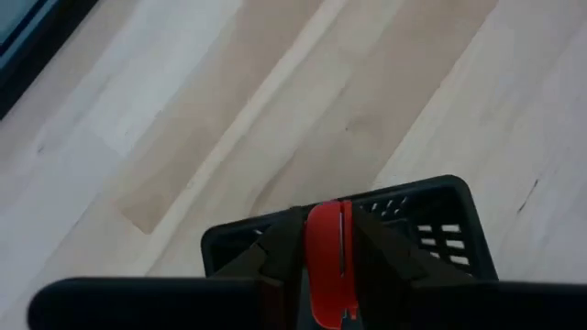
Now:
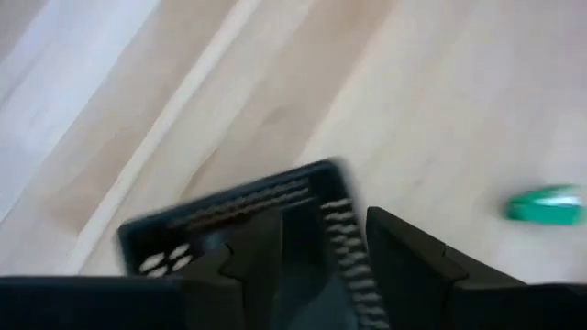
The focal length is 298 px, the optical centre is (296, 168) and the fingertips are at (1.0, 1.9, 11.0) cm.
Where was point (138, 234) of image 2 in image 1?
[221, 238]
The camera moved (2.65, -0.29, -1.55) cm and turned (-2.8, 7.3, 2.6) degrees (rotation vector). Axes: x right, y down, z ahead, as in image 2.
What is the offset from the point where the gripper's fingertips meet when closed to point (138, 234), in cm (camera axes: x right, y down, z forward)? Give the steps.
In image 1: (221, 238)
Lens distortion: small
Without the rotation = (221, 238) rotated by (2.8, -7.3, -2.6) degrees = (183, 230)
Disparity in x = 183 - 138 = 45 px
Pixels from centre = 183 - 296 = -113 px
Depth = (focal length × move right - pixels from centre × move ahead) / disparity = (298 × 2.65 - (-113) × (-1.55)) / 45 = (789.7 - 175.15) / 45 = 614.55 / 45 = 13.7 cm
Right of the camera = (x - centre x) × depth / focal length = (138 - 296) × 13.7 / 298 = -7.3 cm
Down from the camera = (y - centre y) × depth / focal length = (234 - 168) × 13.7 / 298 = 3.0 cm
From the fingertips = (right, down, depth) - fingertips = (-7.3, 3.0, 13.7) - (1.0, 1.9, 11.0) = (-8.3, 1.1, 2.7) cm
Between the fingers? no
